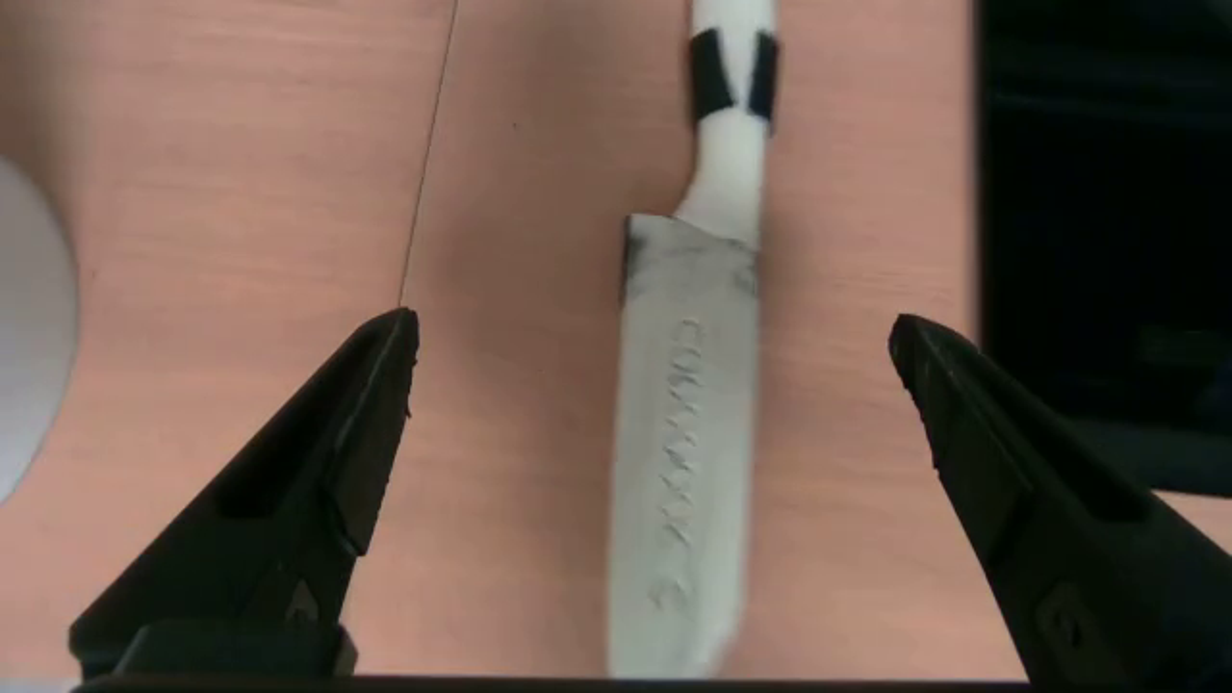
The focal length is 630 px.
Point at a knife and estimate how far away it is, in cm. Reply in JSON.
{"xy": [684, 482], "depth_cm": 17.7}
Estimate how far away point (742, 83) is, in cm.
20.8
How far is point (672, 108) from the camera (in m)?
0.218
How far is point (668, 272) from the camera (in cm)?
19.0
